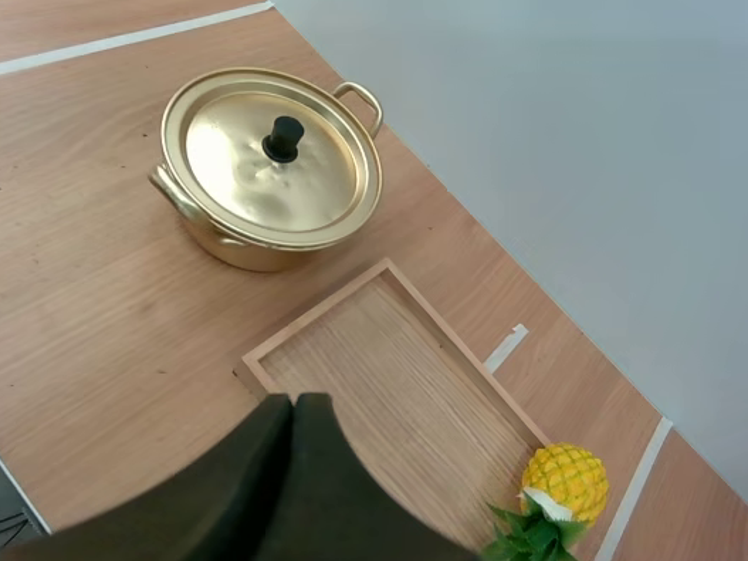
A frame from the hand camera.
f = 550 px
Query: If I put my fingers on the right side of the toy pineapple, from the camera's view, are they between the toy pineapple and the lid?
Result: no
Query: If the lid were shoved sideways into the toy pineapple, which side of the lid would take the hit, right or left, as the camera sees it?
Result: right
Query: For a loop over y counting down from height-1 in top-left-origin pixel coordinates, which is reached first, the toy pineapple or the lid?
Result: the toy pineapple
